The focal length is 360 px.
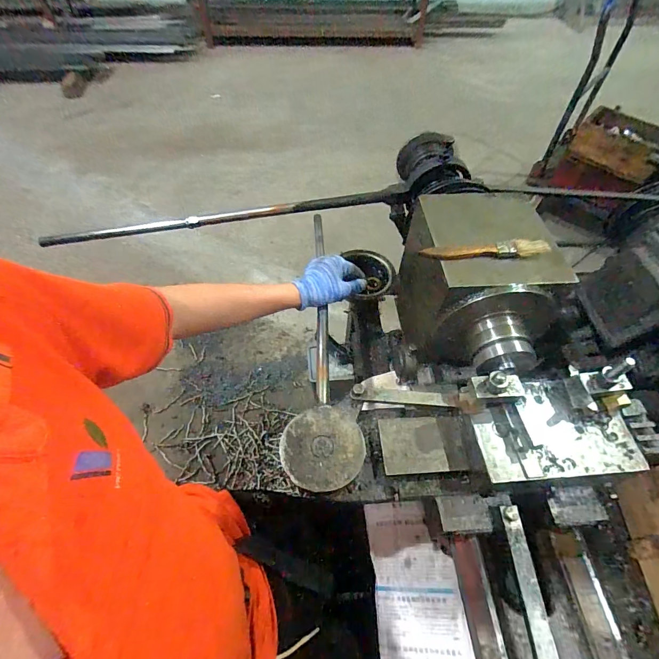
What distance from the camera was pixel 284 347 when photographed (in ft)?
5.138

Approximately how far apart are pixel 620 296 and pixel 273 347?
1233 mm

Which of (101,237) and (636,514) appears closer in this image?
(636,514)

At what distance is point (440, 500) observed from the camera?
0.421 metres

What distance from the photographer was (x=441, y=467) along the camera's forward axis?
1.407ft

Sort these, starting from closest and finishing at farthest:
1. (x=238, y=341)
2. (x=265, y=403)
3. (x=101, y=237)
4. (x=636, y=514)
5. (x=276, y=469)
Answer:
(x=636, y=514)
(x=101, y=237)
(x=276, y=469)
(x=265, y=403)
(x=238, y=341)

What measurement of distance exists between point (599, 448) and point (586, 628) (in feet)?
0.616

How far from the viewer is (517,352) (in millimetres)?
414

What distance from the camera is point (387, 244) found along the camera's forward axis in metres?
0.764

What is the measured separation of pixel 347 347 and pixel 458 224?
0.322 meters

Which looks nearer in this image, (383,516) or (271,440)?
(383,516)

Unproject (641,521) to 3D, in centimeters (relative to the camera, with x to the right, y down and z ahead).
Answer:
(43.2, 26.5, 50.2)

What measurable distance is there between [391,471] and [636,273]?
0.450 metres

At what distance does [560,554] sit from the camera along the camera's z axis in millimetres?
421

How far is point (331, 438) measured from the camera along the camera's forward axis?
43.6 centimetres

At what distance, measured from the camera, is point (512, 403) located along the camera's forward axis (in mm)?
413

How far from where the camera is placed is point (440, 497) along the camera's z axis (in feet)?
1.386

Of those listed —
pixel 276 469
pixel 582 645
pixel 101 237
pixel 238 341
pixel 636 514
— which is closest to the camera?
pixel 582 645

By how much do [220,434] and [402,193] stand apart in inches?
41.38

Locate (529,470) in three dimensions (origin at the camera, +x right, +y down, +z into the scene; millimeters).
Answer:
(214, 151, 390)

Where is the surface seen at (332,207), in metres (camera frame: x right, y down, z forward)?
(0.006, -0.217, 0.645)

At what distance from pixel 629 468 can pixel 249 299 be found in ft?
1.609

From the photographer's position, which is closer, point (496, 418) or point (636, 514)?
point (496, 418)
